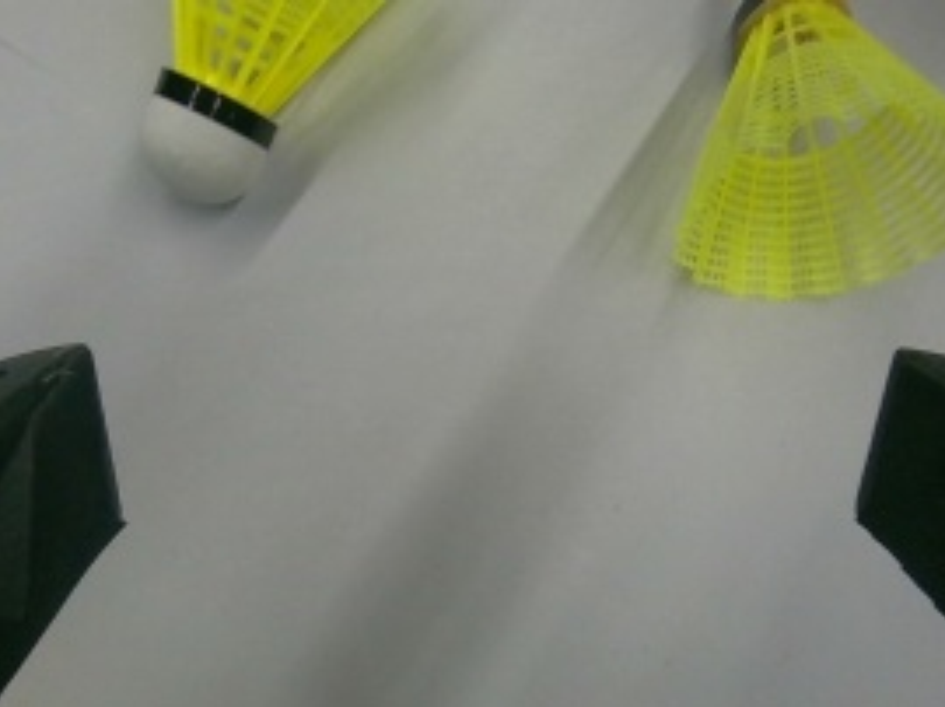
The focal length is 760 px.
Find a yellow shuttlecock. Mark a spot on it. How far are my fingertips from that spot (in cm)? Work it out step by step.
Where the fingertips would meet: at (489, 387), depth ≈ 10.8 cm
Yellow shuttlecock: at (855, 169), depth ≈ 18.5 cm
Forward = object depth - fingertip depth = 18.5 - 10.8 = 7.7 cm
Right of the fingertips ≈ 9.3 cm
Down from the fingertips ≈ -5.7 cm
Straight-line distance = √(forward² + right² + down²) = √(7.7² + 9.3² + (-5.7)²) = 13.4 cm
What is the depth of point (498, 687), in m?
0.177
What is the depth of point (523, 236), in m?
0.188
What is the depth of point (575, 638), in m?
0.179
